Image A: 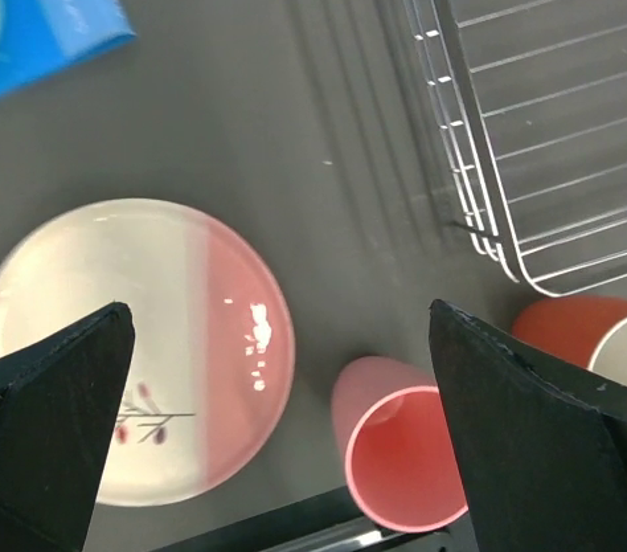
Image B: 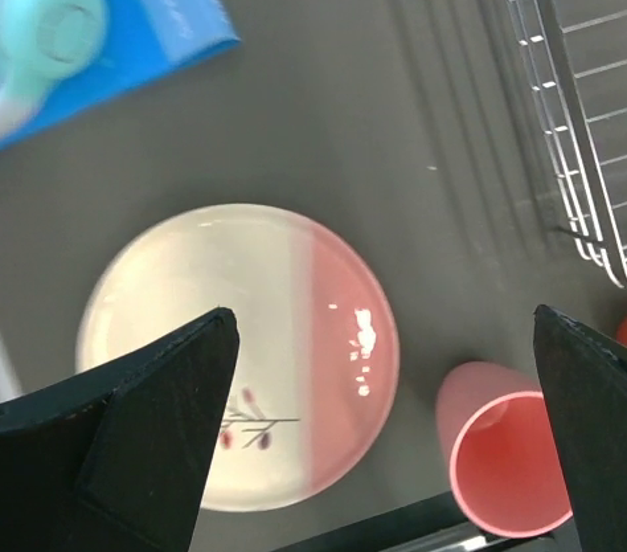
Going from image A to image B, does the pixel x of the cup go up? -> Yes.
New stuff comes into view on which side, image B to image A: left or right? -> Right.
